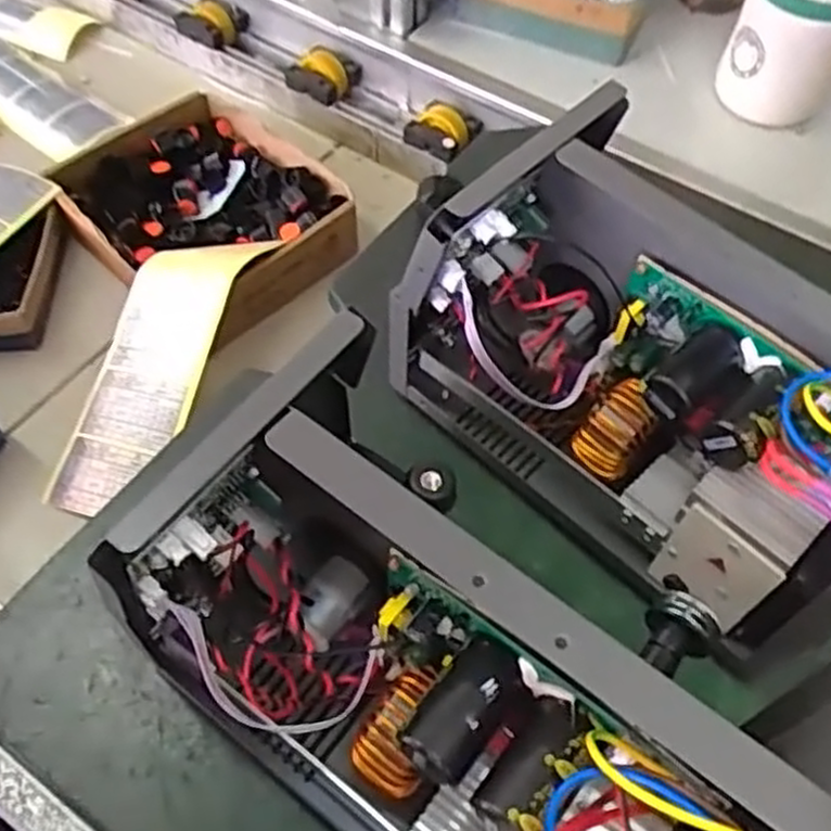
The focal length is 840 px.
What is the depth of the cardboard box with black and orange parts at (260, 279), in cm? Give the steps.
Endpoints: (115, 275), (299, 148)
True size ≈ 18.5 cm
Size in pixels = √((299 − 115)² + (275 − 148)²) = 224 px
Distance from the camera = focal length × true size / size in pixels = 840 × 18.5 / 224 = 69.4 cm
